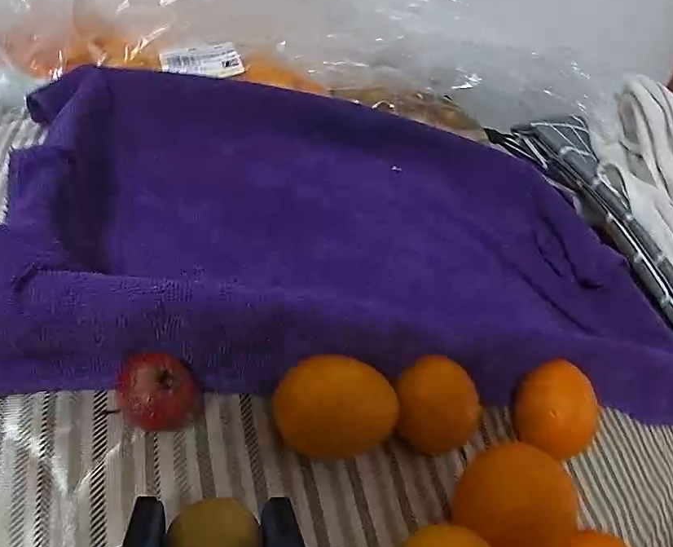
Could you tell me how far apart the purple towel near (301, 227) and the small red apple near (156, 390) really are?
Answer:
5.2 in
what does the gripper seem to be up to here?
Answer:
it looks like it's picking up or placing a piece of fruit.
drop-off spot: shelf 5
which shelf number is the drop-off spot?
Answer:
shelf 5
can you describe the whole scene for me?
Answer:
a purple towel is spread over a striped cloth, with a small red fruit and several orange ones lying in front of it. a dark gripper at the bottom is around a yellowish round fruit. behind the towel there's clear plastic packaging with more orange items inside, and some grey and white fabric off to the right.
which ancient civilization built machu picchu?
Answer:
the inca
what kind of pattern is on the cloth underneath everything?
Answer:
stripes
